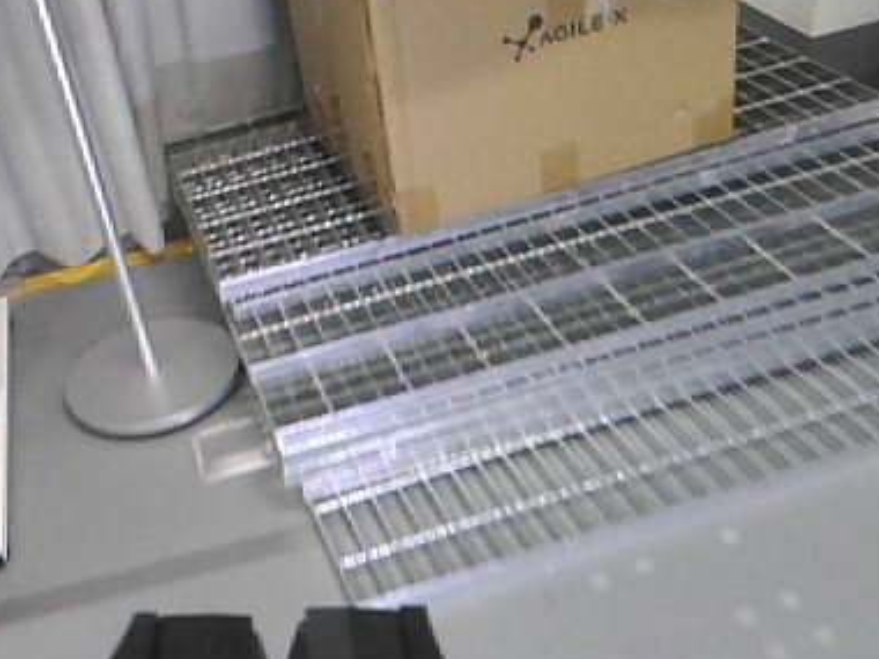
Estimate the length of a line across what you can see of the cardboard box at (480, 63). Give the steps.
True size ≈ 60.2 cm
Edge pixels: (301, 63), (732, 63)
Size in the image = 732 - 301 = 431 px
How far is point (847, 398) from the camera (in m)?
1.403
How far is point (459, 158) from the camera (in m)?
1.451
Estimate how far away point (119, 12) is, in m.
1.839
